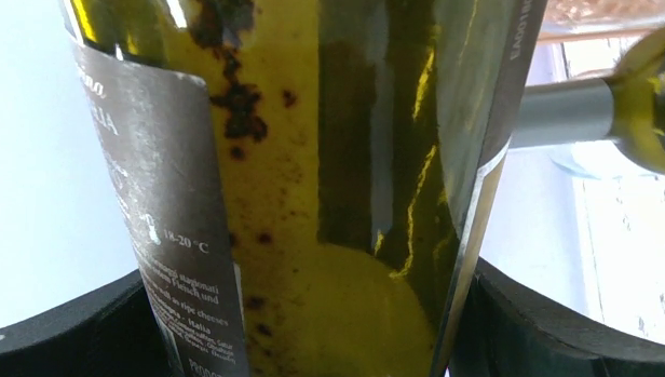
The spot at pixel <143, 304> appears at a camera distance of 10 centimeters.
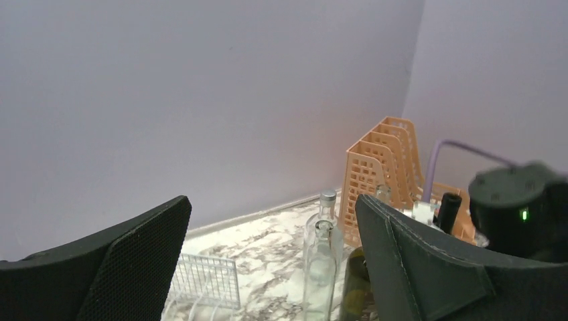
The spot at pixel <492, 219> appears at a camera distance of 26 centimeters.
